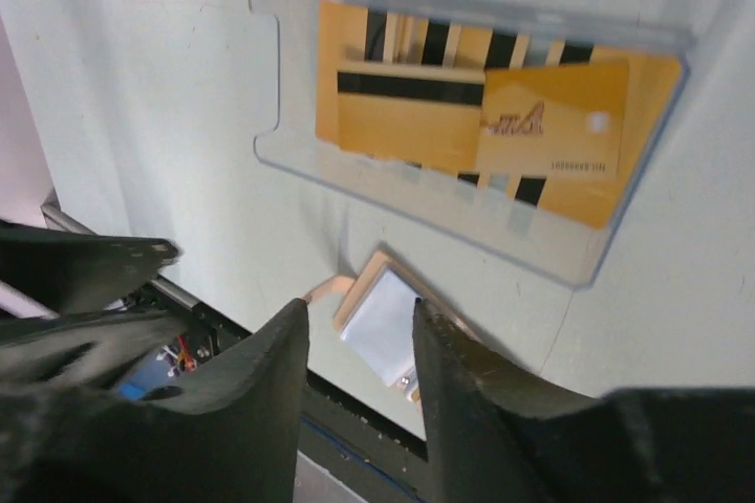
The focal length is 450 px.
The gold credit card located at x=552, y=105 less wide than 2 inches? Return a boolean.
False

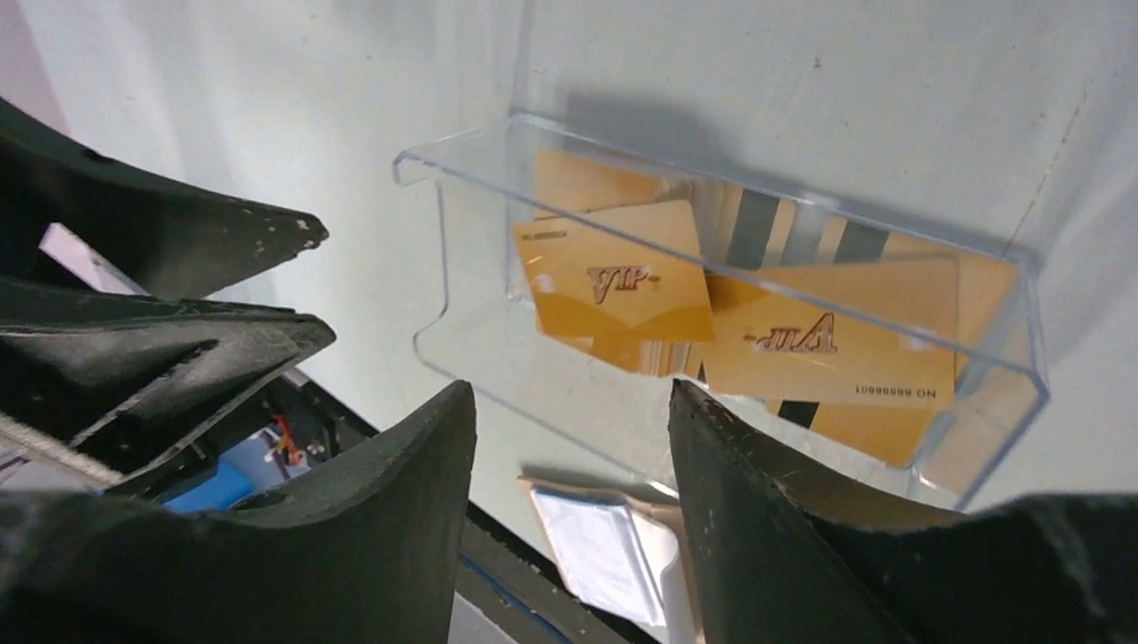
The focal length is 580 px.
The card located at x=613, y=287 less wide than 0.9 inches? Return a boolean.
False

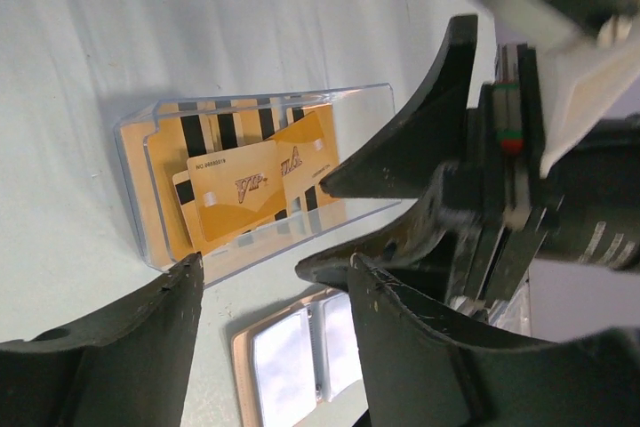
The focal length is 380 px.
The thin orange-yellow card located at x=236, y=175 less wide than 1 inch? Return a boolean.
False

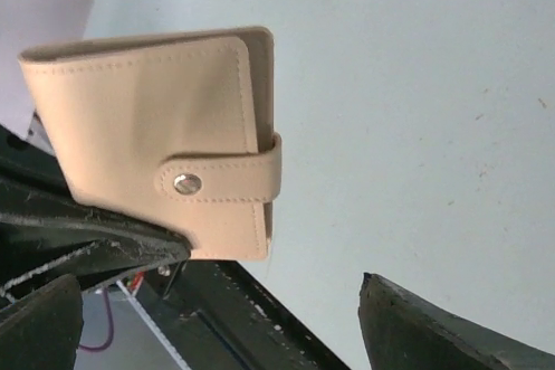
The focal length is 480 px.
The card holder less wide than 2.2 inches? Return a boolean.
False

